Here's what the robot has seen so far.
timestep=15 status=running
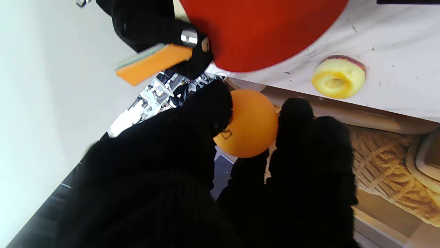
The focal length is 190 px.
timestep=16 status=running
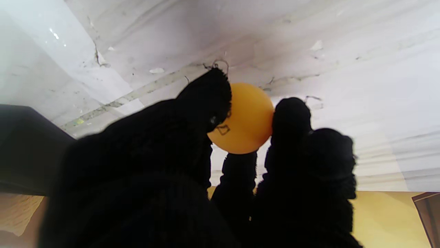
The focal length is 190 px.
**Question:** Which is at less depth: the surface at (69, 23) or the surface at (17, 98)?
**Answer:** The surface at (69, 23).

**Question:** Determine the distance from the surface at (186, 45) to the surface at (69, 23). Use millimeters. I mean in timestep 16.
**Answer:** 71 millimetres.

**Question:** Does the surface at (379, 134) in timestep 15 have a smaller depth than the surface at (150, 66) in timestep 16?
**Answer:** No.

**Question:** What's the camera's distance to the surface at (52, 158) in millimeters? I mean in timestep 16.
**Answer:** 232 millimetres.

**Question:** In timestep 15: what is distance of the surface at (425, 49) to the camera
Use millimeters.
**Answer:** 239 millimetres.

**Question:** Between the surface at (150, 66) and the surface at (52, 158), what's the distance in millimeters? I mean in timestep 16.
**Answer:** 202 millimetres.

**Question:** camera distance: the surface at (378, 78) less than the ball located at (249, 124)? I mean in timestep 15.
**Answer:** No.

